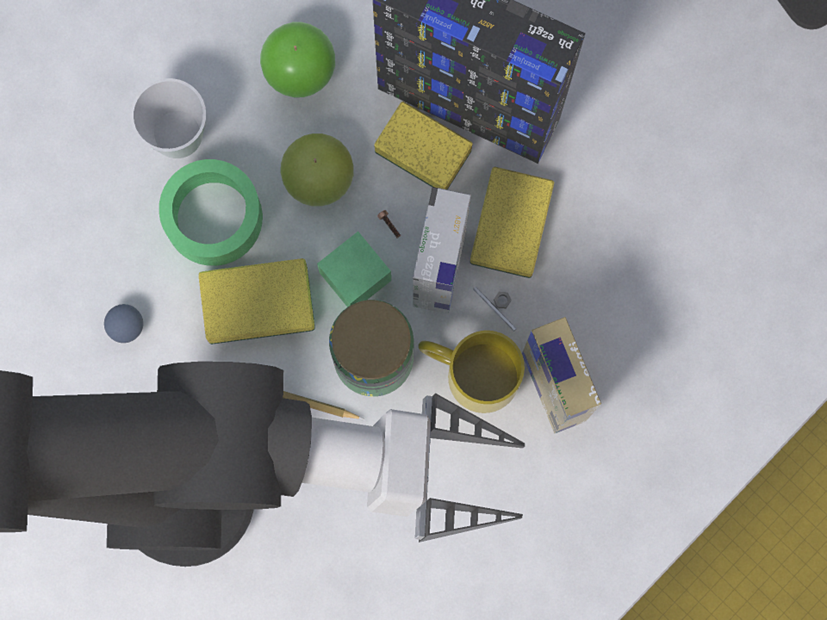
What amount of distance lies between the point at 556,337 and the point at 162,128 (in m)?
0.50

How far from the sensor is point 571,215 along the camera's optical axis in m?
1.99

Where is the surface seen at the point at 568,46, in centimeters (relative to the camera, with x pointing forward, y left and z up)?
(171.1, -14.0, 24.0)

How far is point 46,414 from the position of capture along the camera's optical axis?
143.3cm

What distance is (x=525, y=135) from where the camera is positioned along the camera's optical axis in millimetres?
1916

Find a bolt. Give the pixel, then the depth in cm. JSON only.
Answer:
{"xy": [388, 223], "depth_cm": 198.1}

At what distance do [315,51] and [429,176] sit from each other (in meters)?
0.17

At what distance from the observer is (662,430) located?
1.95m

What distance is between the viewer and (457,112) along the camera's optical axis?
1.95m

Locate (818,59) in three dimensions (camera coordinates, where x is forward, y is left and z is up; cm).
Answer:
(201.9, -43.4, 26.8)

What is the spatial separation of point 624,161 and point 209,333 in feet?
1.56

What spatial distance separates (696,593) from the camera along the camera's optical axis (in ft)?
8.69

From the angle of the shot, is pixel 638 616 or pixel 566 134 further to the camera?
pixel 638 616

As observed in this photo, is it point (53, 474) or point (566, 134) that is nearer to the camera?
point (53, 474)

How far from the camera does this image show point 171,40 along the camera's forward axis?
2021 mm

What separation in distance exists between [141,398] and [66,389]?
0.47 meters

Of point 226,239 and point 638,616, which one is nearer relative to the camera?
point 226,239

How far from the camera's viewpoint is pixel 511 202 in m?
1.97
